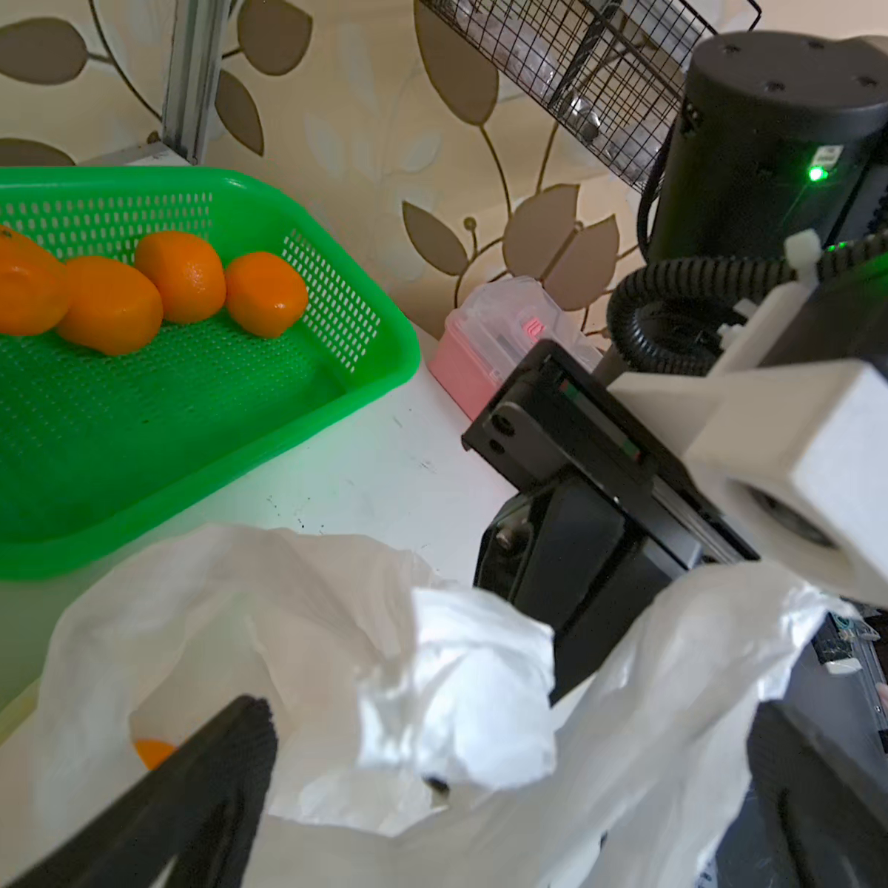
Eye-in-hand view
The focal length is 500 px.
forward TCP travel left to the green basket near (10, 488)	9 in
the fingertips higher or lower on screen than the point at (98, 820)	Higher
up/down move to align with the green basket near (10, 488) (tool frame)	Down 3 in
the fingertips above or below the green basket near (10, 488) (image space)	Below
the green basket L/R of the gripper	Left
